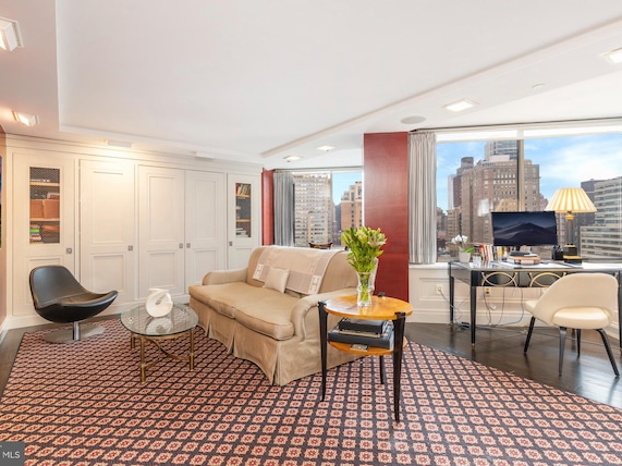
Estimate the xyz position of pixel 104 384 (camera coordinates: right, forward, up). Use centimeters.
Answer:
(-160, 257, -117)

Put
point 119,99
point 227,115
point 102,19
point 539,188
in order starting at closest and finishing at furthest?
point 102,19
point 119,99
point 227,115
point 539,188

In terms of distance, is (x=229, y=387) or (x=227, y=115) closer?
(x=229, y=387)

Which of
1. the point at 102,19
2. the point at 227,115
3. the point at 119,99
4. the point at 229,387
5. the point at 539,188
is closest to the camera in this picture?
the point at 102,19

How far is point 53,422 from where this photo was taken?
205 centimetres

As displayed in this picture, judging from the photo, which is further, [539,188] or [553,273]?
[539,188]

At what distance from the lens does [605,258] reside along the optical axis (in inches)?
169

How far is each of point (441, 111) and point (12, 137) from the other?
4.86 metres

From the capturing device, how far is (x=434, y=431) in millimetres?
2049

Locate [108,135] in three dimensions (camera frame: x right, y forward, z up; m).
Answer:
(-2.53, 4.17, 1.21)

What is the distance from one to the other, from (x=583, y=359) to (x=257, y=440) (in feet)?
9.81

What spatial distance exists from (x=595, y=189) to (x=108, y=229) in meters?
6.27

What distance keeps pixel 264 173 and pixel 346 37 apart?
15.5 feet

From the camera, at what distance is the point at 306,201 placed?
6.90 meters

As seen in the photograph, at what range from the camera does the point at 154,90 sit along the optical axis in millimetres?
2975

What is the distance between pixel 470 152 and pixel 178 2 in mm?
3932

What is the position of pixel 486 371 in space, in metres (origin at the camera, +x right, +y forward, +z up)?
(1.45, 2.90, -1.15)

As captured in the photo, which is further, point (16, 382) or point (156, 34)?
point (16, 382)

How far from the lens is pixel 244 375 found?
2761 mm

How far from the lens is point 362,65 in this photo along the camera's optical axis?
2.60m

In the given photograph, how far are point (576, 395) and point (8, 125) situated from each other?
5.79 m

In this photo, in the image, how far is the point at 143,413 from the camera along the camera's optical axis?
2.19 meters

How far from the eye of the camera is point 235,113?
3.64 m
